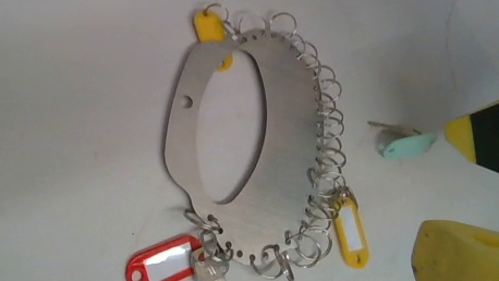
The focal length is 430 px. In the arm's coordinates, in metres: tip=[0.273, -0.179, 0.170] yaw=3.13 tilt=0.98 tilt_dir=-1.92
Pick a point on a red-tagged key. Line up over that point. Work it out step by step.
Red-tagged key: pixel (163, 264)
Spot straight below the gripper: (69, 272)
Offset right in the image ≈ 0.052 m
Offset up in the image ≈ 0.005 m
Image right, in the arm's axes = (cos(yaw), sin(yaw)) = (cos(3.13), sin(3.13)) = (-1.000, 0.012)
Image up, in the arm's axes = (-sin(yaw), cos(yaw)) = (-0.012, -1.000)
Move = offset right * image right + offset up * image up = 0.052 * (-1.000, 0.012) + 0.005 * (-0.012, -1.000) = (-0.052, -0.004) m
Goal = tip + move = (0.273, -0.179) + (-0.052, -0.004) = (0.221, -0.183) m
Distance to move = sqrt((-0.052)^2 + (-0.004)^2) = 0.052 m
Lined up to begin with (within 0.02 m)? 0.052 >= 0.02, so no
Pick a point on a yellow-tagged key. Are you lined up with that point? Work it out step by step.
Yellow-tagged key: pixel (349, 233)
Spot straight below the gripper: (69, 272)
Offset right in the image ≈ 0.191 m
Offset up in the image ≈ 0.026 m
Image right, in the arm's axes = (cos(yaw), sin(yaw)) = (cos(3.13), sin(3.13)) = (-1.000, 0.012)
Image up, in the arm's axes = (-sin(yaw), cos(yaw)) = (-0.012, -1.000)
Move = offset right * image right + offset up * image up = 0.191 * (-1.000, 0.012) + 0.026 * (-0.012, -1.000) = (-0.191, -0.024) m
Goal = tip + move = (0.273, -0.179) + (-0.191, -0.024) = (0.082, -0.203) m
Distance to move = sqrt((-0.191)^2 + (-0.024)^2) = 0.193 m
Lined up (within 0.02 m)? 0.193 >= 0.02, so no
